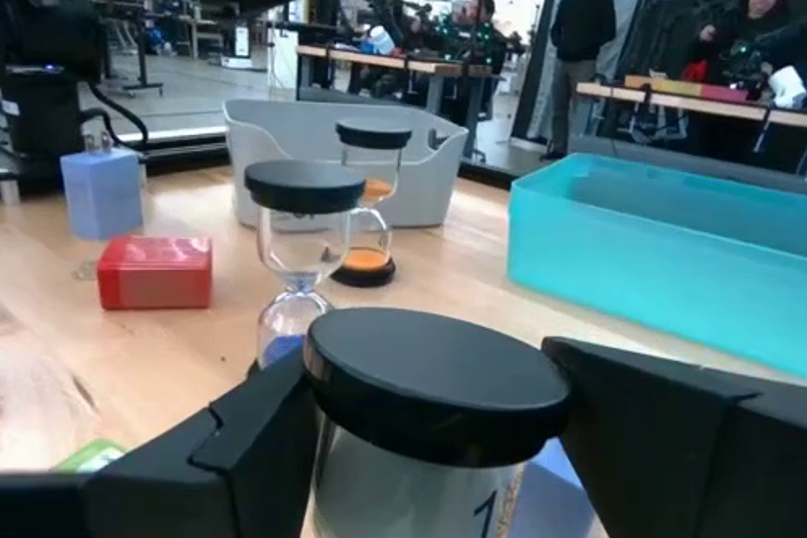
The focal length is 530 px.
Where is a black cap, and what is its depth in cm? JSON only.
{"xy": [426, 374], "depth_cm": 8.1}
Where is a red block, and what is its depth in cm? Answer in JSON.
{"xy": [153, 272], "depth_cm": 28.0}
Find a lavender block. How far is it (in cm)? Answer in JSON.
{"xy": [101, 189], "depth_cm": 35.9}
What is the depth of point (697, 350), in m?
0.306
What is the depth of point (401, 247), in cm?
41.2
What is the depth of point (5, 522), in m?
0.035
